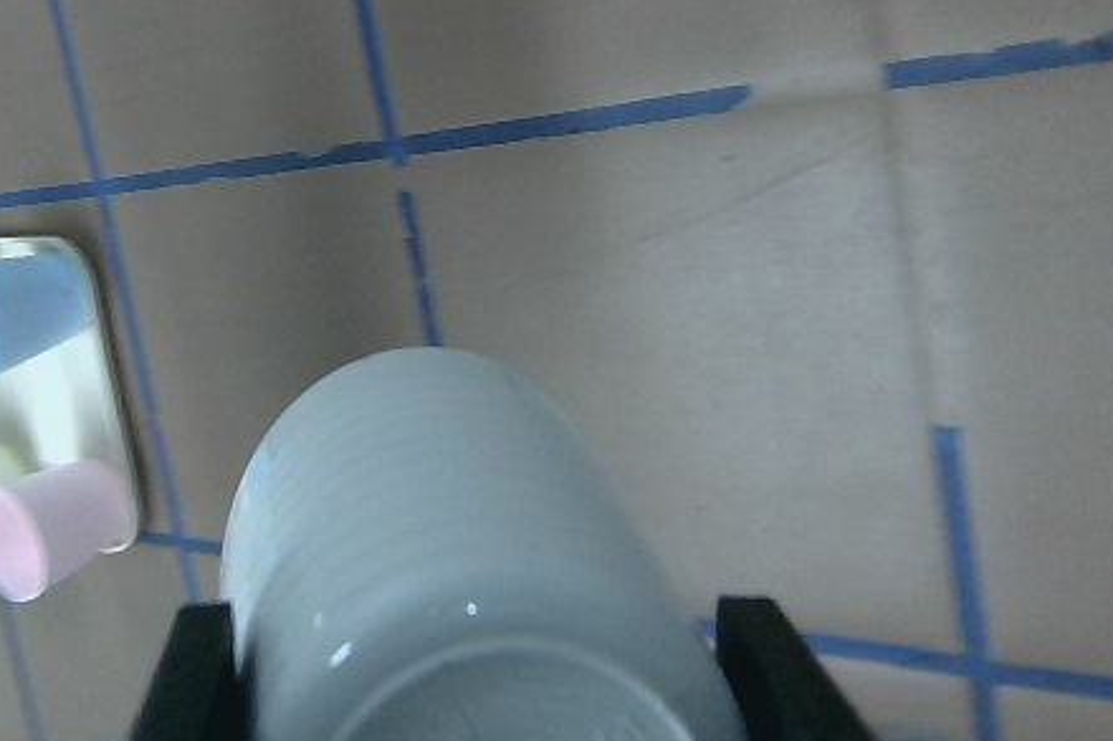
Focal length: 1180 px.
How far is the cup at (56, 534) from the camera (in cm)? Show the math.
Physical size ≈ 6.6 cm
Edge pixels: (38, 474), (69, 573)
Apparent size = sqrt((69 - 38)^2 + (573 - 474)^2) = 104 px
Depth = focal length * physical size / apparent size = 1180 * 6.6 / 104 = 74.9 cm
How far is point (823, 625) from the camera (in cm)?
50.5
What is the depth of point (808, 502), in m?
0.496
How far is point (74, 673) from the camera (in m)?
0.900
